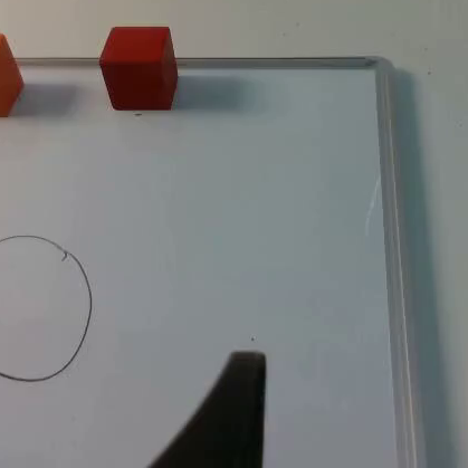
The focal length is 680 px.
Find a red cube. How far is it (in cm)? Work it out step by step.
Pixel: (139, 66)
Edge pixels: (138, 27), (138, 110)
Size in pixels = 110 - 27 = 83 px
Real size ≈ 6.7 cm
Distance from the camera = focal length × real size / size in pixels = 680 × 6.7 / 83 = 54.9 cm
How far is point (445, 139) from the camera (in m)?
0.553
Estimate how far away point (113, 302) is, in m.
0.453
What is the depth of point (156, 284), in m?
0.462
